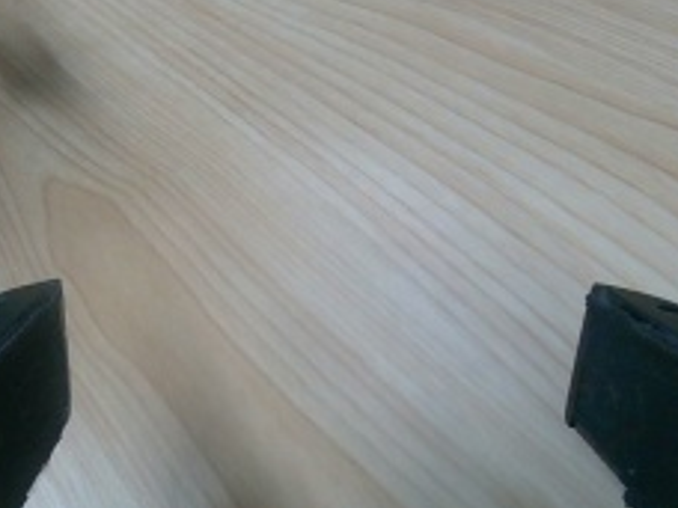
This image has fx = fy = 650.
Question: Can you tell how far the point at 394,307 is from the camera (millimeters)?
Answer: 146

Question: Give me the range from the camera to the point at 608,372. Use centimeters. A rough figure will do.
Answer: 9

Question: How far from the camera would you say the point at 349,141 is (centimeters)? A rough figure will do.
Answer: 18

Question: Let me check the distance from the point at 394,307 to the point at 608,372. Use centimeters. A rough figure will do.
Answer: 6

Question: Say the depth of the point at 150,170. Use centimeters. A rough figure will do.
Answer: 18

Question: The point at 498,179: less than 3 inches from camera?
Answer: no

